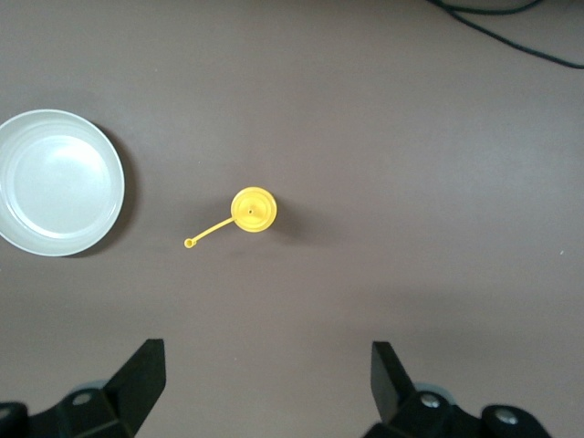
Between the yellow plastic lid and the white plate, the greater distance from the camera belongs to the white plate.
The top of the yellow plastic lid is 15.5 centimeters above the table.
